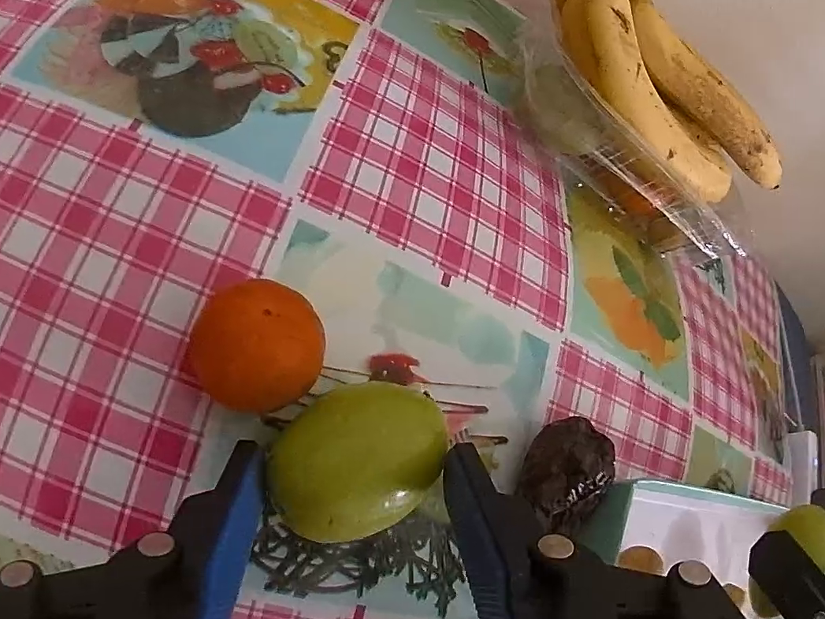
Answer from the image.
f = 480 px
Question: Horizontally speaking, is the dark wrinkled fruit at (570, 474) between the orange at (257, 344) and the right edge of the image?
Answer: yes

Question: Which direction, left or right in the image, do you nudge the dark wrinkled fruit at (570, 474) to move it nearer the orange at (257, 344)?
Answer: left

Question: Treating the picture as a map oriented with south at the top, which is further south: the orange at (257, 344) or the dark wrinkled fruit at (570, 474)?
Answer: the orange

